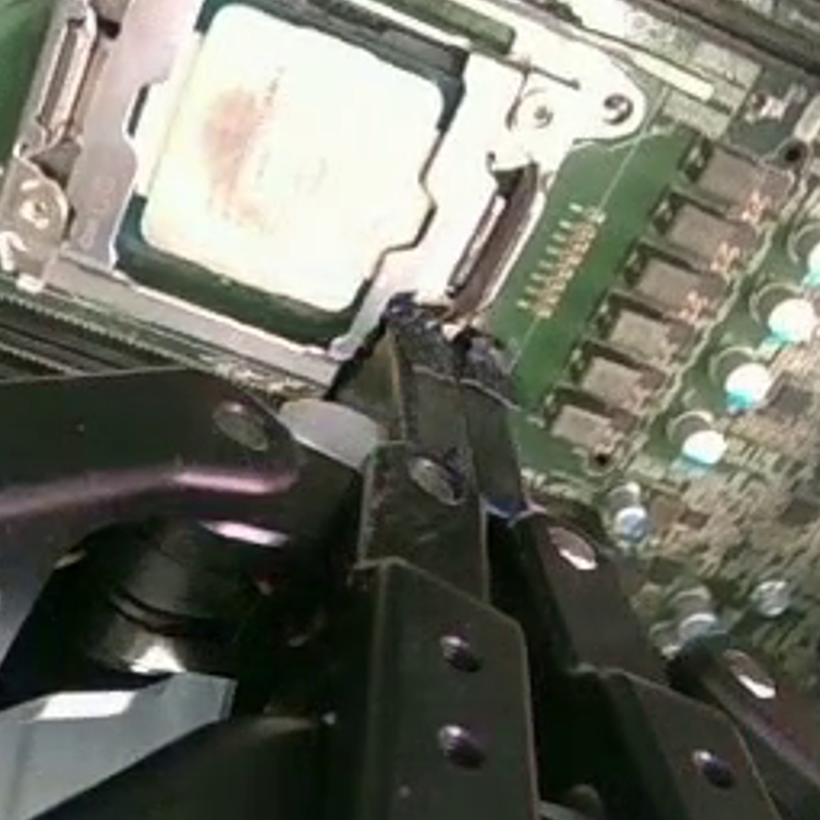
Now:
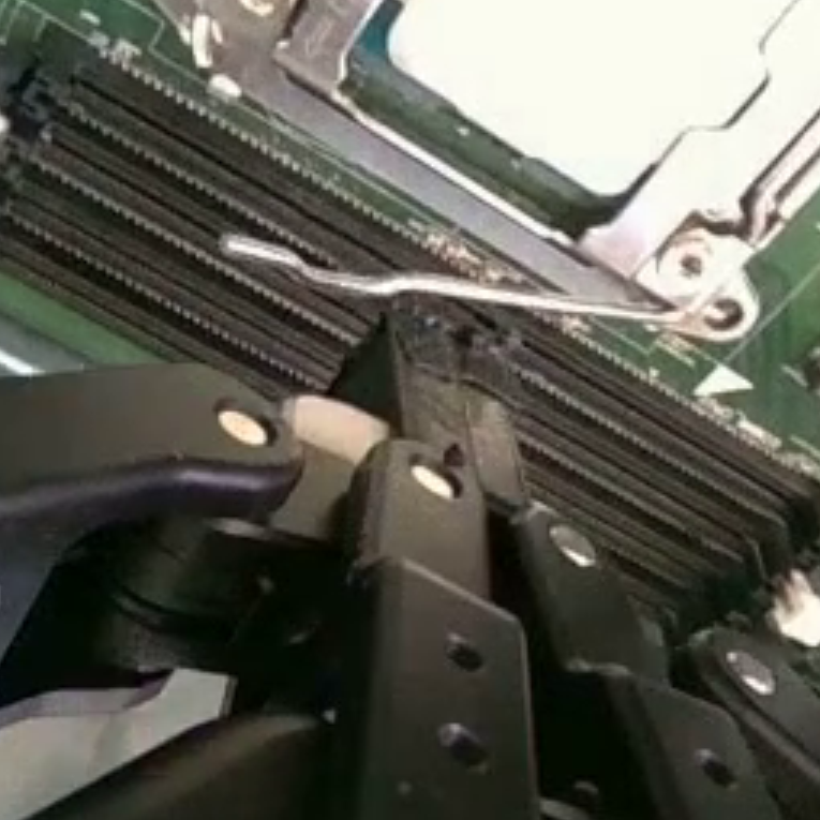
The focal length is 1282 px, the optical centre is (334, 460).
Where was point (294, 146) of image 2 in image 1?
[98, 315]
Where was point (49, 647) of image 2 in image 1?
on the gripper
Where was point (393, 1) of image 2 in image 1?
[139, 198]
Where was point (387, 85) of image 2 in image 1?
[150, 259]
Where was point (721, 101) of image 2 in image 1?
[405, 226]
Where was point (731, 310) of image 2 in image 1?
hidden
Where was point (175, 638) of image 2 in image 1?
moved
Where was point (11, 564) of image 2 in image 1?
on the gripper
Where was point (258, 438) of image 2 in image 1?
on the gripper
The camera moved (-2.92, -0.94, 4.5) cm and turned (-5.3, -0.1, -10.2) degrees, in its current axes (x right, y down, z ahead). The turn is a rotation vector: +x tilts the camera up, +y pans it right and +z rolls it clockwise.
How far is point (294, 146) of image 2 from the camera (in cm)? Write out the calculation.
In image 1: (98, 315)
Lens distortion: small
With the camera's turn undone = (98, 315) rotated by (5.3, 0.1, 10.2) degrees = (137, 154)
Disparity in x = 137 - 294 = -157 px
Pixels from centre = 137 - 334 = -197 px
Depth = (focal length * move right - pixels from centre * move ahead) / disparity = (1282 * (-2.92) - (-197) * 4.5) / (-157) = (-3743.44 - (-886.5)) / (-157) = -2856.94 / (-157) = 18.2 cm
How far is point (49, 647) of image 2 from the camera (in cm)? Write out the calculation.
In image 1: it moves with the camera, so can't triangulate
Depth: about 10.5 cm
